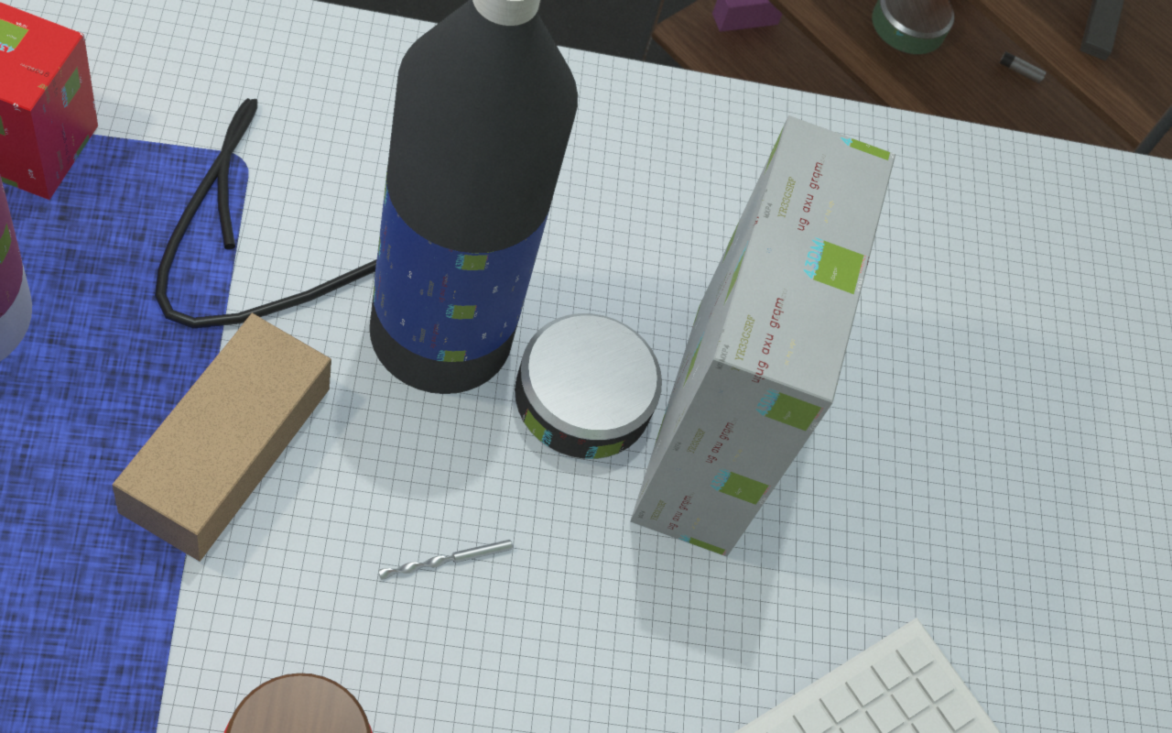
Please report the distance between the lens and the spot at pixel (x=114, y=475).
Roughly 85.4 centimeters from the viewpoint.

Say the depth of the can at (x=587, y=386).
About 89.7 centimeters from the camera.

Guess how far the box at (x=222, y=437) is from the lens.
I'd estimate 83.4 centimeters.

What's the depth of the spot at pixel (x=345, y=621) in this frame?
The depth is 83.9 centimeters.

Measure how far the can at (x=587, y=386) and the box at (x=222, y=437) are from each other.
21.0 centimeters

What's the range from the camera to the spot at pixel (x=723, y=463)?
That's 80.8 centimeters.

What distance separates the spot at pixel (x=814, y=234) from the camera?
The spot at pixel (x=814, y=234) sits about 77.6 centimeters away.

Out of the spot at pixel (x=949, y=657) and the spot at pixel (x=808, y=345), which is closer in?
The spot at pixel (x=808, y=345) is the nearer one.

